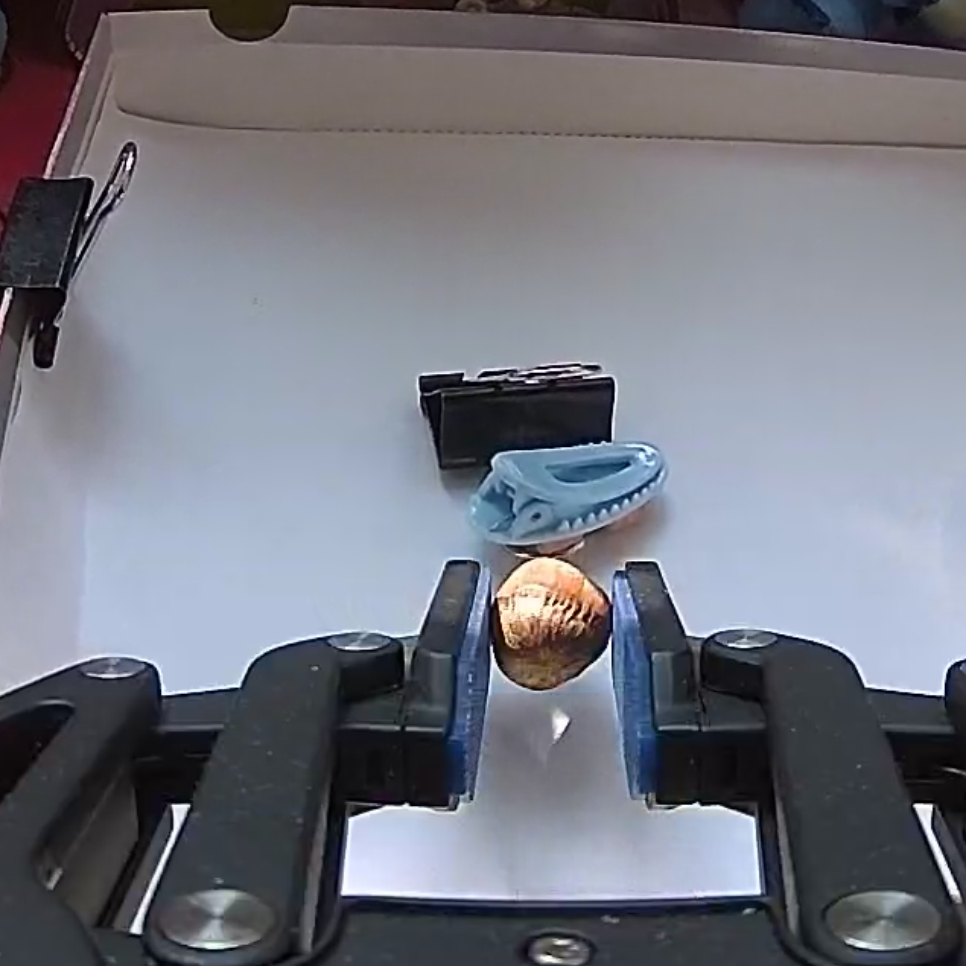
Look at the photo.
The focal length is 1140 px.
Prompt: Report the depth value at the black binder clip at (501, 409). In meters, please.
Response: It's about 0.204 meters away.

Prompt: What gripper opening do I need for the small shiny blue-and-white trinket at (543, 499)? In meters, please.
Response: It's about 0.018 meters across.

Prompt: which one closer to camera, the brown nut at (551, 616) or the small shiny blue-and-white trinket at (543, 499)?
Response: Should be the brown nut.

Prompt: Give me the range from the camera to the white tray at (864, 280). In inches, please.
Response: About 10.9 inches from the camera.

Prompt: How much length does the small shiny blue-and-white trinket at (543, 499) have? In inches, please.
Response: That's around 1.4 inches.

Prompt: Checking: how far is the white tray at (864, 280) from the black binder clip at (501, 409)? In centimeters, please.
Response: Roughly 11.6 centimeters in a straight line.

